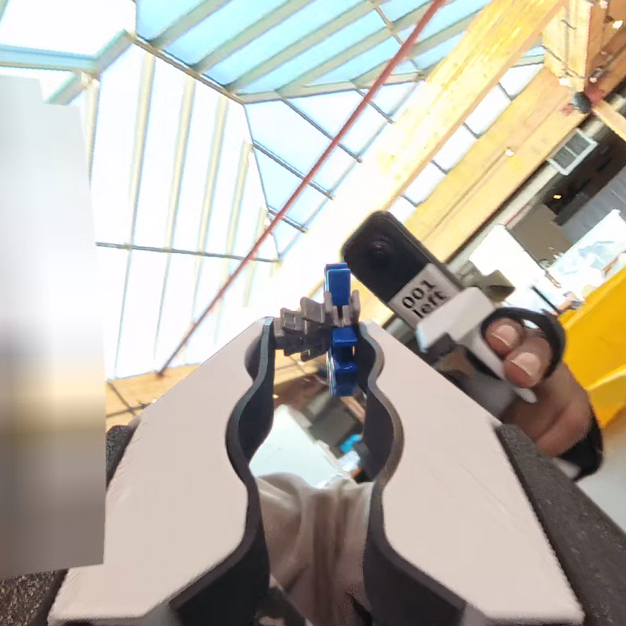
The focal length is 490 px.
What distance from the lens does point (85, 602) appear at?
0.060 m

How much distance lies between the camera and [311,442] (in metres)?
4.181

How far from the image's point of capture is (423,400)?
0.329 feet

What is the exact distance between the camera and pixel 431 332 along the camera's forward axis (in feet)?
0.648

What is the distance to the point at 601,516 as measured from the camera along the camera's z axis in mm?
73

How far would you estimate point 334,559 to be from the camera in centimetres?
43.0

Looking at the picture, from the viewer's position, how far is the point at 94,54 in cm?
502.1

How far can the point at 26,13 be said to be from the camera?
14.154 feet
